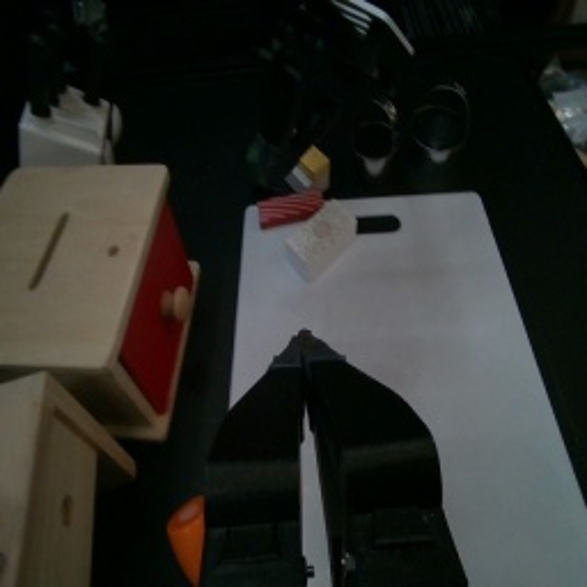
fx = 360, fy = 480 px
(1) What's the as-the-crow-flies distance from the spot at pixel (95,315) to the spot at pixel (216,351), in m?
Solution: Roughly 0.127 metres in a straight line.
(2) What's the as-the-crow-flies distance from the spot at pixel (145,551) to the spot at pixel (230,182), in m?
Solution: Roughly 0.314 metres in a straight line.
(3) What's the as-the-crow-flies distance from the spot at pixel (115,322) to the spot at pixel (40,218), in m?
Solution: Roughly 0.115 metres in a straight line.
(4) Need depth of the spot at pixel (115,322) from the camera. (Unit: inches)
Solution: Maybe 9.5 inches.
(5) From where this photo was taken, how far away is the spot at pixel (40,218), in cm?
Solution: 28.8 centimetres or so.
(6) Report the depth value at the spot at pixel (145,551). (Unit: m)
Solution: It's 0.280 metres away.
